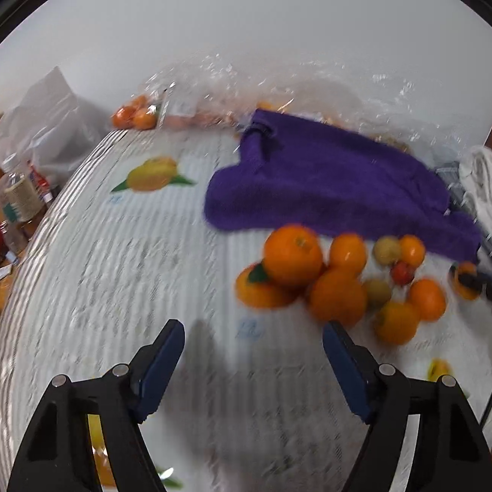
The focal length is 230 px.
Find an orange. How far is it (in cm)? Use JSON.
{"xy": [292, 262], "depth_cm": 14.4}
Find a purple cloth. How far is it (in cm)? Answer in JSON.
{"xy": [326, 178], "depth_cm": 25.3}
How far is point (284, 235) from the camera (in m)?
0.15
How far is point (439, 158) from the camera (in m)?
0.36
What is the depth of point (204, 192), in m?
0.21
